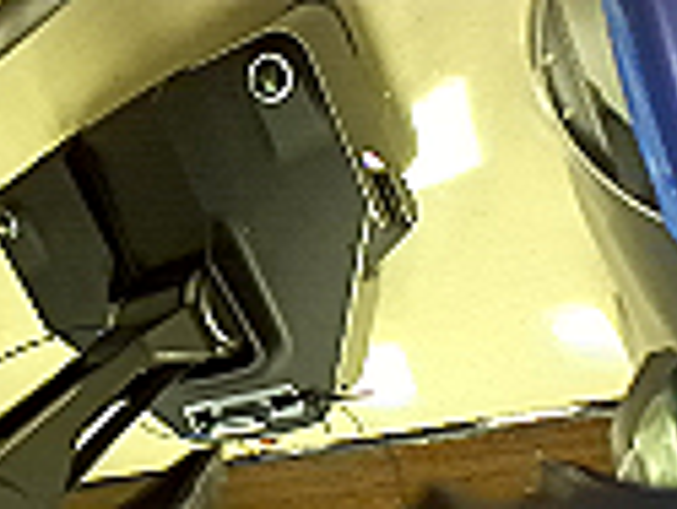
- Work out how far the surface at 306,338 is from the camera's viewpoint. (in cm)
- It's 69.3cm away.
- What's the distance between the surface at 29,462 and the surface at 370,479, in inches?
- My estimate is 39.3in.
